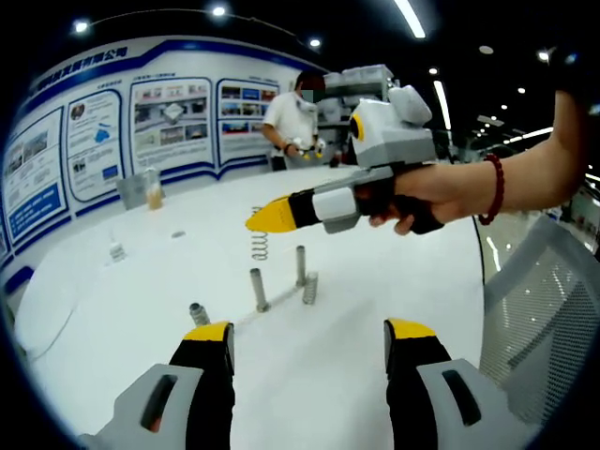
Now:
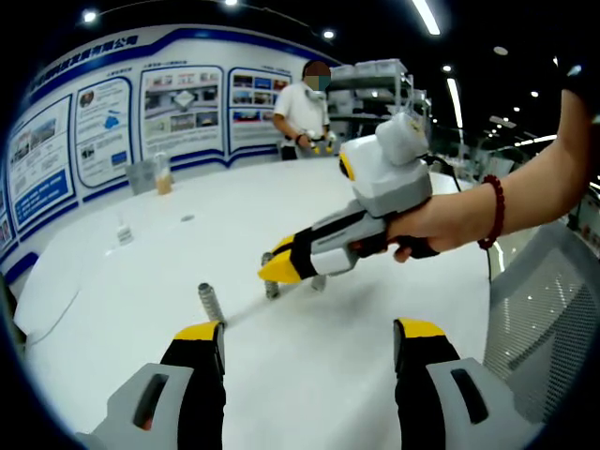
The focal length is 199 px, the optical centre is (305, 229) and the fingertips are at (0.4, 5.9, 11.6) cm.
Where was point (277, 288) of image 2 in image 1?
[267, 302]
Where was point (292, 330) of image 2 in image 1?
[285, 342]
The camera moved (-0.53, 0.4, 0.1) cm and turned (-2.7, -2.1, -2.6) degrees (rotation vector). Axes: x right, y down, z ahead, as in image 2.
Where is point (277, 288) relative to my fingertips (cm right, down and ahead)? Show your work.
Same point in image 1: (267, 302)
Lens distortion: small
Without the rotation = (267, 302) rotated by (2.7, 2.1, 2.6) degrees = (272, 290)
Parallax in x = 272 - 277 = -5 px, too small to triangulate
Depth by eye ≈ 22.7 cm
Right of the camera ≈ -3.2 cm
Down from the camera ≈ 6.9 cm
Offset = (right, down, depth) - fingertips = (-3.2, 6.9, 22.7) - (0.4, 5.9, 11.6) = (-3.6, 1.0, 11.1) cm
Would closing now pinch that exact spot? no
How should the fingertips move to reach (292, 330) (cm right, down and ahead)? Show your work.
Same point in image 1: (285, 342)
Lens distortion: too large to triangulate
Depth by eye ≈ 18.2 cm
Right of the camera ≈ -1.3 cm
Down from the camera ≈ 10.1 cm
Offset = (right, down, depth) - fingertips = (-1.3, 10.1, 18.2) - (0.4, 5.9, 11.6) = (-1.7, 4.2, 6.6) cm
Would closing now pinch that exact spot? no
